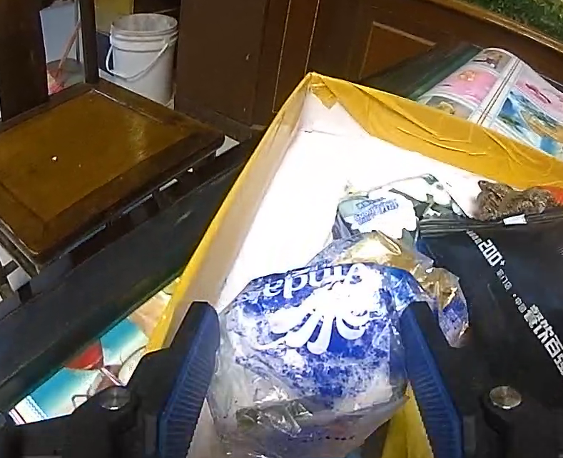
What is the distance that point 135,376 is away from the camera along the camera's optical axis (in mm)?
90

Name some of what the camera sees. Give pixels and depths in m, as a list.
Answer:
- blue-and-white crumpled plastic bag [312, 329]: 0.115 m
- wooden chair [62, 143]: 0.729 m
- yellow-taped box [312, 91]: 0.285 m
- white bucket [141, 55]: 1.670 m
- black pouch [526, 301]: 0.122 m

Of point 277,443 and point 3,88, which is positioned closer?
point 277,443

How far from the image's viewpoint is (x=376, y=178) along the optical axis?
0.271 meters

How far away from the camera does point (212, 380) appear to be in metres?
0.120

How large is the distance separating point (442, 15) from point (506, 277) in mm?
1323

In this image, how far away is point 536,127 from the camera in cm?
43.2

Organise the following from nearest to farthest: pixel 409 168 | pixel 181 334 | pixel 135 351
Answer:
pixel 181 334, pixel 135 351, pixel 409 168

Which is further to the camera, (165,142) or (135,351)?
(165,142)

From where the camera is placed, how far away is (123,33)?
5.338 ft

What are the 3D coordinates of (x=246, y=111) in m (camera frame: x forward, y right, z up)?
(1.622, -0.136, 0.444)

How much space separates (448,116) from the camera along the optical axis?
11.06 inches

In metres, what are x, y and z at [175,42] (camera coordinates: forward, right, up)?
(1.685, -0.456, 0.770)

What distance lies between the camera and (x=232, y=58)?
60.45 inches

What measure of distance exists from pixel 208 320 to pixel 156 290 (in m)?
0.092

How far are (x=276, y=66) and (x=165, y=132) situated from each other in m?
0.847

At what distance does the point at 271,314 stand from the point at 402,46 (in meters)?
1.405

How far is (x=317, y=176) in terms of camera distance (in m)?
0.267
